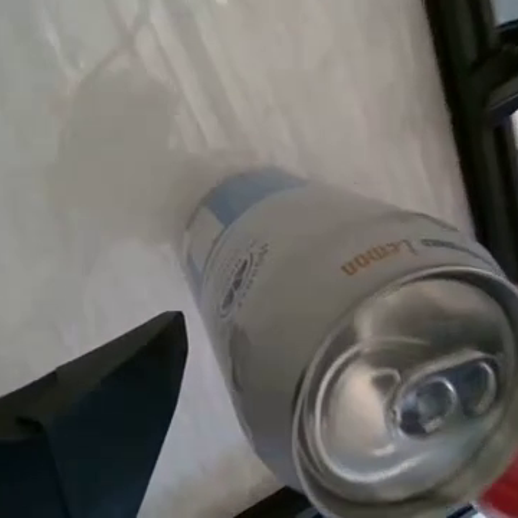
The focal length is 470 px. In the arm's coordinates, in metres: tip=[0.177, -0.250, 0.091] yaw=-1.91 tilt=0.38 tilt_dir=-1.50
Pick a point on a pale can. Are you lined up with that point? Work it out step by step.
Pale can: pixel (351, 346)
Where the gripper would land: (351, 339)
Offset right in the image ≈ -0.012 m
Offset up in the image ≈ 0.010 m
Image right, in the arm's axes = (cos(yaw), sin(yaw)) = (cos(-1.91), sin(-1.91)) = (-0.333, -0.943)
Image up, in the arm's axes = (-sin(yaw), cos(yaw)) = (0.943, -0.333)
Move = offset right × image right + offset up × image up = -0.012 × (-0.333, -0.943) + 0.010 × (0.943, -0.333) = (0.013, 0.008) m
Target = tip + move = (0.177, -0.250) + (0.013, 0.008) = (0.190, -0.242) m
Length of the move = √(0.013² + 0.008²) = 0.015 m
Lined up (within 0.02 m)? 0.015 < 0.02, so yes
